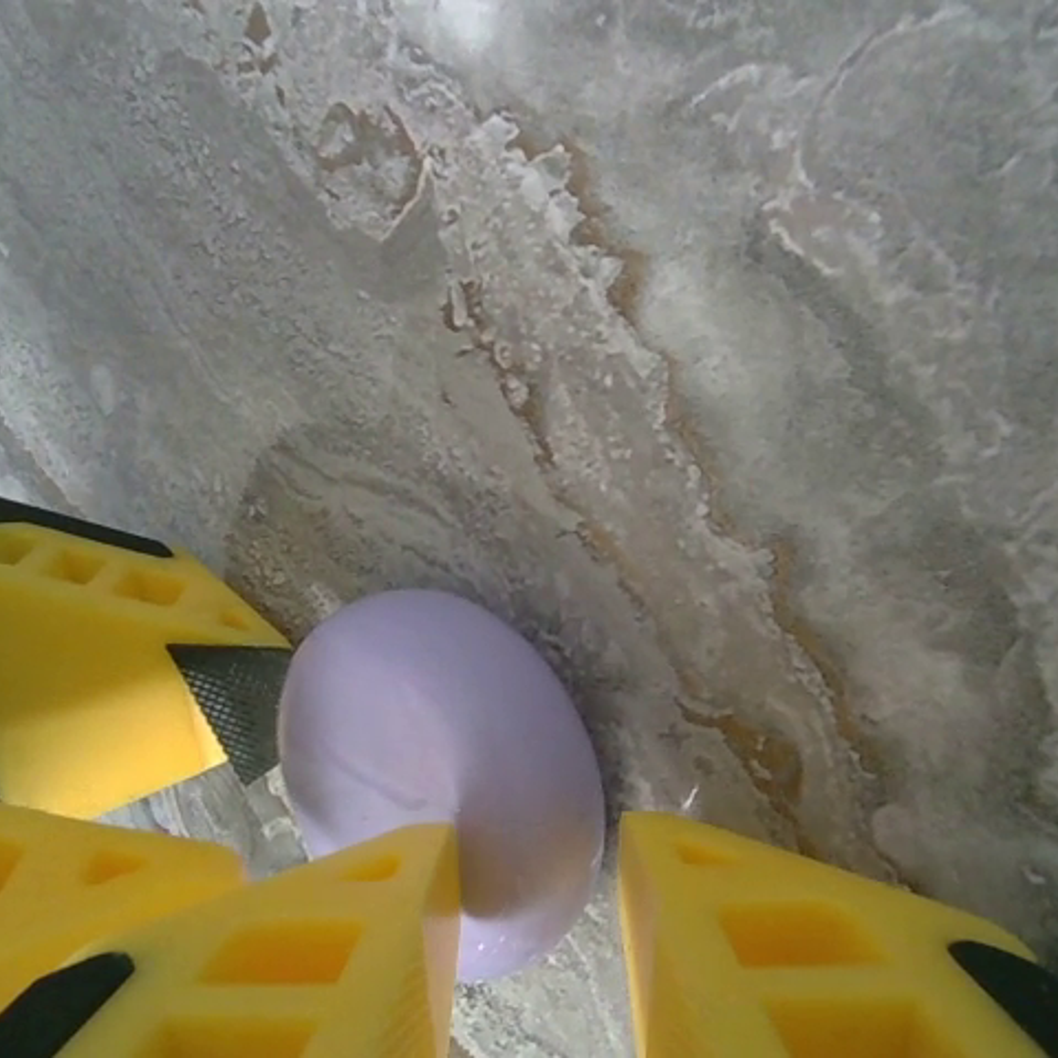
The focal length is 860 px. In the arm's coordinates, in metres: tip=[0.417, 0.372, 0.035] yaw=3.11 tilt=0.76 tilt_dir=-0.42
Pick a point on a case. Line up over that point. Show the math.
Case: pixel (426, 750)
Spot straight below the gripper: (537, 855)
Offset right in the picture ≈ -0.012 m
Offset up in the picture ≈ 0.011 m
Picture right, in the arm's axes = (cos(yaw), sin(yaw)) = (cos(3.11), sin(3.11)) = (-1.000, 0.032)
Picture up, in the arm's axes = (-sin(yaw), cos(yaw)) = (-0.032, -1.000)
Move = offset right · picture right + offset up · picture up = -0.012 · (-1.000, 0.032) + 0.011 · (-0.032, -1.000) = (0.012, -0.011) m
Goal = tip + move = (0.417, 0.372) + (0.012, -0.011) = (0.429, 0.361) m
Length of the move = √(0.012² + (-0.011)²) = 0.016 m
Lined up to begin with (within 0.02 m)? 0.016 < 0.02, so yes
